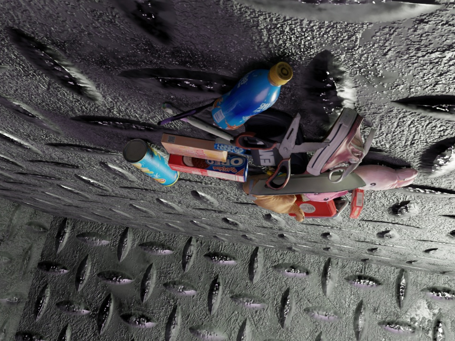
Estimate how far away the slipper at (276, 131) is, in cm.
93.1
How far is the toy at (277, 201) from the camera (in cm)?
131.3
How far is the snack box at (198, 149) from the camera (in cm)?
110.3
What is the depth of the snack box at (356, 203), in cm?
124.2
